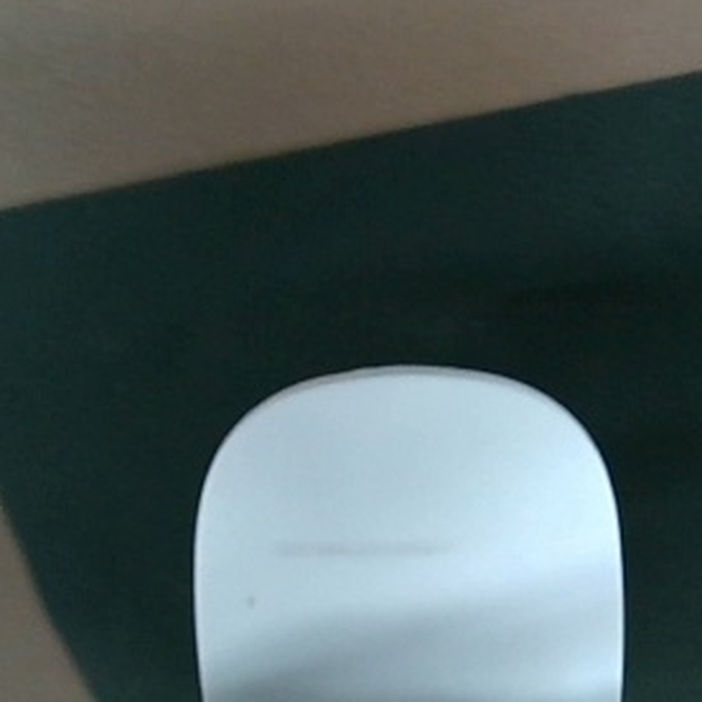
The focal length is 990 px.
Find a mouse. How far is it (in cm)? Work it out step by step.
Position in the image: (413, 581)
Edge pixels: (199, 663), (621, 663)
Apparent span = 621 - 199 = 422 px
True span: about 5.8 cm
Depth = focal length * true span / apparent span = 990 * 5.8 / 422 = 13.6 cm
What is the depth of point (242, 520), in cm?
12.7
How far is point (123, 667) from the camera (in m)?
0.20
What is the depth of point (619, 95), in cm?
14.9
